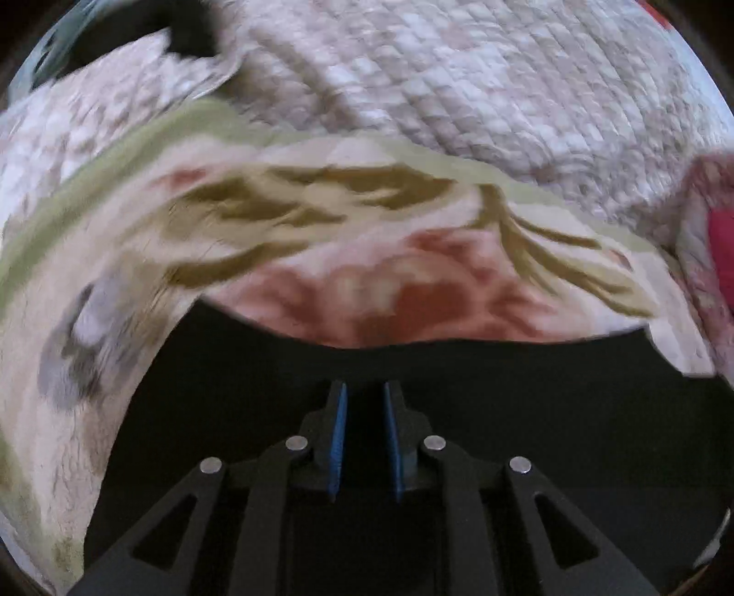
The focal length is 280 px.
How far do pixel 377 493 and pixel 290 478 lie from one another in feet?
0.141

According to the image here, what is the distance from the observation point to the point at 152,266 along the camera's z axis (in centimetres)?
11.7

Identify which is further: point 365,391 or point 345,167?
point 345,167

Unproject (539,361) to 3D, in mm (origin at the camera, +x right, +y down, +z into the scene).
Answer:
(96, 25, 130)

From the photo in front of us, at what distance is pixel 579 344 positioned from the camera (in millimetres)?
138

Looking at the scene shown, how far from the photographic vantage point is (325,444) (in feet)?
0.257

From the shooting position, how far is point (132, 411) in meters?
0.086

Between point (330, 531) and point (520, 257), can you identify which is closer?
point (330, 531)

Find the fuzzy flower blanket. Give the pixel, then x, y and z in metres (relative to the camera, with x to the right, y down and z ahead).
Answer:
(367, 256), at (0.003, -0.039, 0.186)

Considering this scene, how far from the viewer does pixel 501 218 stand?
235 mm

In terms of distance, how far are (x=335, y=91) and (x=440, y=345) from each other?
337 millimetres

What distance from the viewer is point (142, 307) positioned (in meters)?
0.105

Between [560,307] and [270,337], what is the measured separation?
0.670ft

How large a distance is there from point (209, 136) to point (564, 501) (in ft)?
1.239

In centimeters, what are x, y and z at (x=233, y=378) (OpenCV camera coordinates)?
(-5.4, 2.6, 10.7)

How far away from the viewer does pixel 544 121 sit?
0.837ft

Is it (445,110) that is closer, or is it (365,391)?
(365,391)

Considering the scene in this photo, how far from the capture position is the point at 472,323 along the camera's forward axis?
0.144 metres
